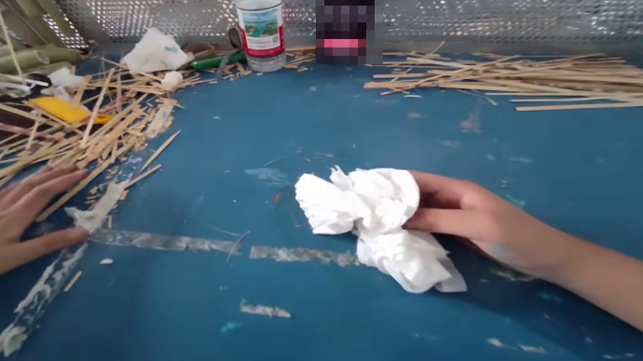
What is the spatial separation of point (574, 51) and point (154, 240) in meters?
0.690

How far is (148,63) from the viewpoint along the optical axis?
1.380 ft

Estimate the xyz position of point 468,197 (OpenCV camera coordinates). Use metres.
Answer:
(0.102, 0.013, 0.240)

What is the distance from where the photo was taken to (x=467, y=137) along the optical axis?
1.219ft

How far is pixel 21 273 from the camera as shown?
8.75 inches

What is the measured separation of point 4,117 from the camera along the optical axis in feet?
1.069

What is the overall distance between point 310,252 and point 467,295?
0.119 metres

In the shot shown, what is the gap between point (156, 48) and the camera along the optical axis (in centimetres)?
42.5

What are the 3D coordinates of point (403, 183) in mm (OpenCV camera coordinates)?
(59, 0, 241)

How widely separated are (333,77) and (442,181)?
0.294 metres

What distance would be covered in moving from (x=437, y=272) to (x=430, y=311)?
42 millimetres

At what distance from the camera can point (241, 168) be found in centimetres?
31.6

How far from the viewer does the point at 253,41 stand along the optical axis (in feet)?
1.239

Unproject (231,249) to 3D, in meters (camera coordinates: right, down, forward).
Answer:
(-0.080, 0.078, 0.262)

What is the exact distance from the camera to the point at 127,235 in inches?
10.19

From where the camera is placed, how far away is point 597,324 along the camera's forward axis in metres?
0.263

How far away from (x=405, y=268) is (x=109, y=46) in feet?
2.141
